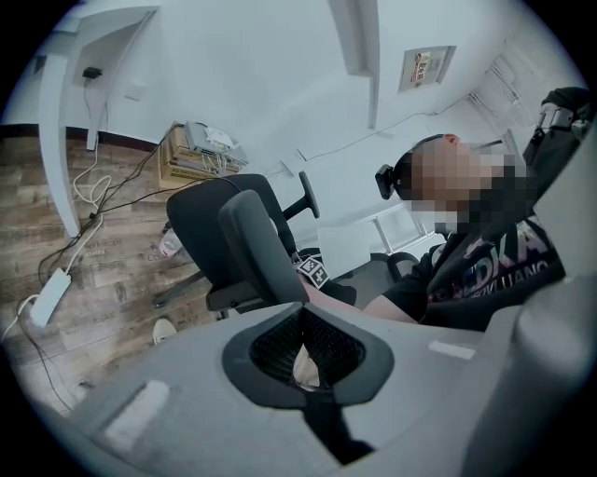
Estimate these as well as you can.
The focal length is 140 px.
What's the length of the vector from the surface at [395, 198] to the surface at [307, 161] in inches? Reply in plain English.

That's roughly 39 in.

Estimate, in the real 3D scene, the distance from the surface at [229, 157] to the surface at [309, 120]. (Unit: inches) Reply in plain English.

Around 27 in.

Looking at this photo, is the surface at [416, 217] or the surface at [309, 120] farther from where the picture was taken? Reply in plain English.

The surface at [416, 217] is the more distant one.

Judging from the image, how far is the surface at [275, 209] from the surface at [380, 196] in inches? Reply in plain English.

roughly 45 in

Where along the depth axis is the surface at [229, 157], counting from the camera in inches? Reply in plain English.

It's roughly 29 in from the lens.

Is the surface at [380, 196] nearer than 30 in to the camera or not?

No.

